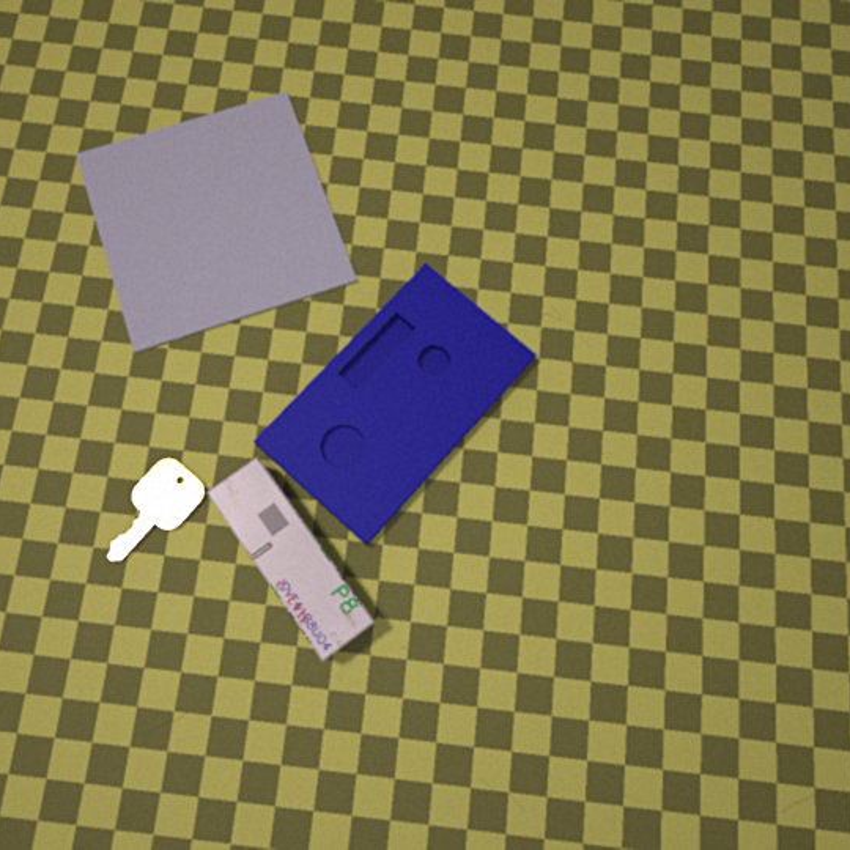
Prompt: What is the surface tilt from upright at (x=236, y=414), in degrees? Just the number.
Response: 90

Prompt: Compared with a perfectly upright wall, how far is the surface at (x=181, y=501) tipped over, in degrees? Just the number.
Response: 90

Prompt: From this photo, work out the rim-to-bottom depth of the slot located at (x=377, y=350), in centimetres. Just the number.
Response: 0.6

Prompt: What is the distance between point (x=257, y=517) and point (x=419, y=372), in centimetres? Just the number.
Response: 9.5

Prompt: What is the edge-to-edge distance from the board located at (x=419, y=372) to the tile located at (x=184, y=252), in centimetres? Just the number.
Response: 1.9

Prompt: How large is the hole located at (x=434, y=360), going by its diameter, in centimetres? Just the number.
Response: 1.4

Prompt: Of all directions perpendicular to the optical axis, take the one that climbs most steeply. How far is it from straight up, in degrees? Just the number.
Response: 76

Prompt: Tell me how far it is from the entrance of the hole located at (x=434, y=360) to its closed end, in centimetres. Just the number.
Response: 0.5

